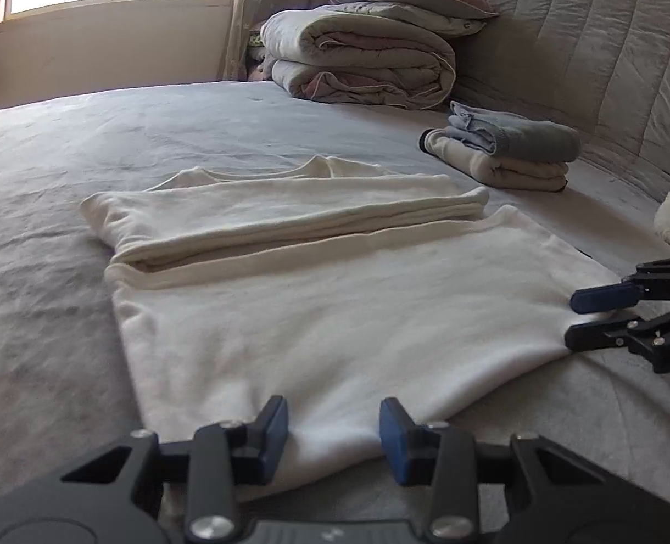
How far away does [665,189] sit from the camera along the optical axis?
66.4 cm

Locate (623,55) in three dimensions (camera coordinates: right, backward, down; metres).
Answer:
(0.726, -0.743, -0.574)

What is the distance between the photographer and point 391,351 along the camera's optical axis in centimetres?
20.4

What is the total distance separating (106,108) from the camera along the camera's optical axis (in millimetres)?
854

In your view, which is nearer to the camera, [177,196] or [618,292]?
[618,292]

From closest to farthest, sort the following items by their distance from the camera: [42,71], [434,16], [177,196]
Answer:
[177,196] → [434,16] → [42,71]

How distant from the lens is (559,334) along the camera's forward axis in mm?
235

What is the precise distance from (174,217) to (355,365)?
0.184m

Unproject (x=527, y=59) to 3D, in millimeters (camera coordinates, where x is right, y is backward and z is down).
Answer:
(567, -1007, -647)

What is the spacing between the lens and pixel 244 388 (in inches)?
6.34

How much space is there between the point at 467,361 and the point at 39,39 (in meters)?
2.716

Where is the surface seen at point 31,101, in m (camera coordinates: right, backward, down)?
(-1.788, -1.790, -1.069)

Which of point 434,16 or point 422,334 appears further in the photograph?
point 434,16

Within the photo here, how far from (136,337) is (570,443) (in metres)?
0.212

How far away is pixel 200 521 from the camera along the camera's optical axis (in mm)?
57

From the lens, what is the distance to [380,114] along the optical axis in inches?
37.37

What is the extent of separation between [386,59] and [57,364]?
1.162m

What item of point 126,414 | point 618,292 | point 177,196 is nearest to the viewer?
point 126,414

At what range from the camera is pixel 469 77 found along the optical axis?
3.917 ft

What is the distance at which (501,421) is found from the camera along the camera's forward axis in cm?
16.9

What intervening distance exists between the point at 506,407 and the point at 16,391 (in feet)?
0.772

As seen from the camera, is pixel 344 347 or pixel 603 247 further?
pixel 603 247

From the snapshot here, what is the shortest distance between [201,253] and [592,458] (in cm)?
25.3
